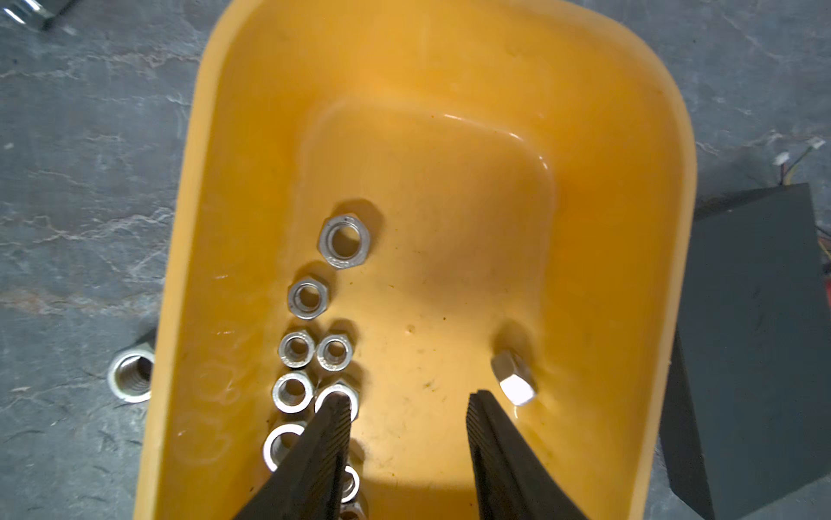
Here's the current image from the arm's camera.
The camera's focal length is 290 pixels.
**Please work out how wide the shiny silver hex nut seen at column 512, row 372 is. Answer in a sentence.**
The breadth of the shiny silver hex nut seen at column 512, row 372 is about 17 millimeters.

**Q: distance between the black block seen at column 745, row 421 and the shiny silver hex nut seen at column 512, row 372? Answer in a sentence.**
The actual distance between the black block seen at column 745, row 421 and the shiny silver hex nut seen at column 512, row 372 is close to 141 millimeters.

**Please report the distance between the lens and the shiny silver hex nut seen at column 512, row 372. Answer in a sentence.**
Relative to the camera, the shiny silver hex nut seen at column 512, row 372 sits at a depth of 147 millimeters.

